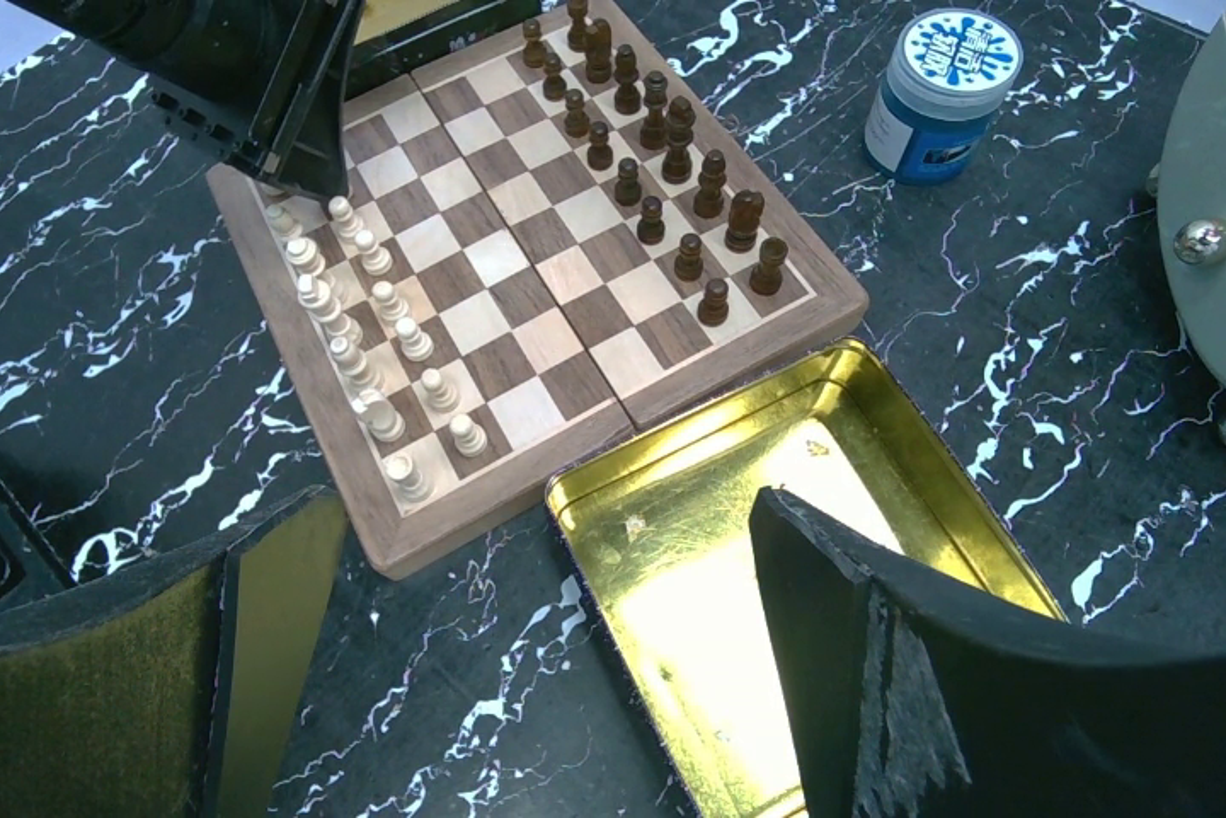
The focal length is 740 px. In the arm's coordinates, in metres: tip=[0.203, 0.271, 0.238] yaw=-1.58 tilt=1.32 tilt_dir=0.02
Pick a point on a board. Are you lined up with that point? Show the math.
Board: pixel (550, 305)
Spot straight below the gripper: (609, 654)
Offset right in the image ≈ -0.025 m
Offset up in the image ≈ 0.176 m
Image right, in the arm's axes = (cos(yaw), sin(yaw)) = (cos(-1.58), sin(-1.58)) = (-0.009, -1.000)
Image up, in the arm's axes = (-sin(yaw), cos(yaw)) = (1.000, -0.009)
Move = offset right × image right + offset up × image up = -0.025 × (-0.009, -1.000) + 0.176 × (1.000, -0.009) = (0.176, 0.023) m
Goal = tip + move = (0.203, 0.271) + (0.176, 0.023) = (0.379, 0.294) m
Distance to move = √(0.176² + 0.023²) = 0.177 m
Lined up (within 0.02 m)? 0.177 ≥ 0.02, so no
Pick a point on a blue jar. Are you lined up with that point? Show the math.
Blue jar: pixel (952, 69)
Spot straight below the gripper: (609, 654)
Offset right in the image ≈ 0.192 m
Offset up in the image ≈ 0.281 m
Image right, in the arm's axes = (cos(yaw), sin(yaw)) = (cos(-1.58), sin(-1.58)) = (-0.009, -1.000)
Image up, in the arm's axes = (-sin(yaw), cos(yaw)) = (1.000, -0.009)
Move = offset right × image right + offset up × image up = 0.192 × (-0.009, -1.000) + 0.281 × (1.000, -0.009) = (0.279, -0.195) m
Goal = tip + move = (0.203, 0.271) + (0.279, -0.195) = (0.482, 0.076) m
Distance to move = √(0.279² + (-0.195)²) = 0.340 m
Lined up (within 0.02 m)? 0.340 ≥ 0.02, so no
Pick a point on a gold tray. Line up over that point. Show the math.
Gold tray: pixel (821, 433)
Spot straight below the gripper: (609, 654)
Offset right in the image ≈ 0.112 m
Offset up in the image ≈ 0.106 m
Image right, in the arm's axes = (cos(yaw), sin(yaw)) = (cos(-1.58), sin(-1.58)) = (-0.009, -1.000)
Image up, in the arm's axes = (-sin(yaw), cos(yaw)) = (1.000, -0.009)
Move = offset right × image right + offset up × image up = 0.112 × (-0.009, -1.000) + 0.106 × (1.000, -0.009) = (0.105, -0.113) m
Goal = tip + move = (0.203, 0.271) + (0.105, -0.113) = (0.308, 0.158) m
Distance to move = √(0.105² + (-0.113)²) = 0.154 m
Lined up before the move (within 0.02 m)? 0.154 ≥ 0.02, so no
